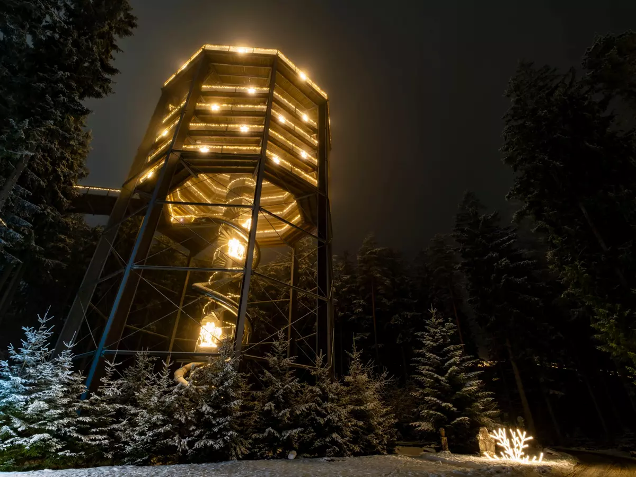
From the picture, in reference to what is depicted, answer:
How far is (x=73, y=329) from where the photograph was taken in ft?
39.1

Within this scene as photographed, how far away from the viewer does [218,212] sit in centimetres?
1795

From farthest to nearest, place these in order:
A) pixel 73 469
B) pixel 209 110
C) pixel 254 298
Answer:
pixel 254 298, pixel 209 110, pixel 73 469

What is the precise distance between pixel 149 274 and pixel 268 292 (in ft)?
30.3

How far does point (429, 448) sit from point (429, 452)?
1256 millimetres

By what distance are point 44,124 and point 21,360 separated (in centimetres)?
787

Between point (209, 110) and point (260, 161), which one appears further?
point (209, 110)

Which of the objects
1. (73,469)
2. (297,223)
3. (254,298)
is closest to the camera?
(73,469)

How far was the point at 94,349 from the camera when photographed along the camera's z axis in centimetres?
1798

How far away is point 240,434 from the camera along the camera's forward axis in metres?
7.12

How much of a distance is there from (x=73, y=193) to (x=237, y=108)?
9309mm

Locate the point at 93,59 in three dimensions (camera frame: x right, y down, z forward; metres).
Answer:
(-9.07, -7.21, 12.69)

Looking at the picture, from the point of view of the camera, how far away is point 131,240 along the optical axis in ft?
69.4

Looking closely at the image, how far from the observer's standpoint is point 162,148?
1484 centimetres

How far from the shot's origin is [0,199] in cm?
989

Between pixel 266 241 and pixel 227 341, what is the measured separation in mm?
11976

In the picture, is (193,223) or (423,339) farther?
(193,223)

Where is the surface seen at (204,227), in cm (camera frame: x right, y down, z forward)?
(-617, -60, 1729)

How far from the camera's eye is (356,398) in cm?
941

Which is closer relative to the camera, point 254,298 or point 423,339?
point 423,339

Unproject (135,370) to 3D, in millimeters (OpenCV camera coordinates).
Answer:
(-4555, 3286, 7879)

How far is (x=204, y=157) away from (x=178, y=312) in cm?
807

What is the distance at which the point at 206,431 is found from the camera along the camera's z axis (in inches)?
263
